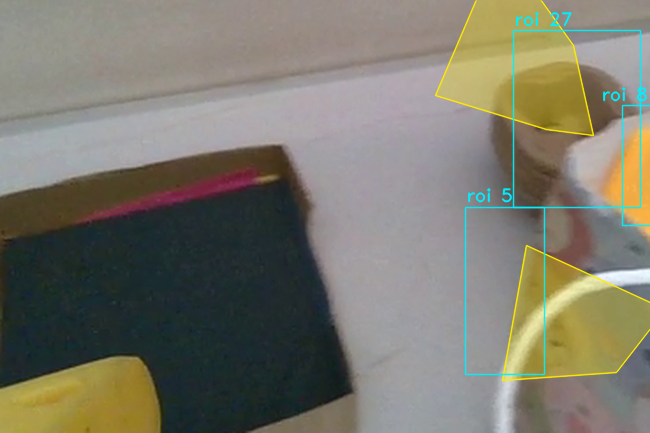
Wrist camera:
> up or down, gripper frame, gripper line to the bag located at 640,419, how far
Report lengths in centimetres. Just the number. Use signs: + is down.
12.5
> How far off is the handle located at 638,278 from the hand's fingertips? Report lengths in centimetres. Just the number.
12.5
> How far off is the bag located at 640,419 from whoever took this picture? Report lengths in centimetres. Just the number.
24.4
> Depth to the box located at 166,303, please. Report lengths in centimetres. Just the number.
46.2
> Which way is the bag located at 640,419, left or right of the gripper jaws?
right
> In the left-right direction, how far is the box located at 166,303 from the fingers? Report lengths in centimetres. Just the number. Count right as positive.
-18.1
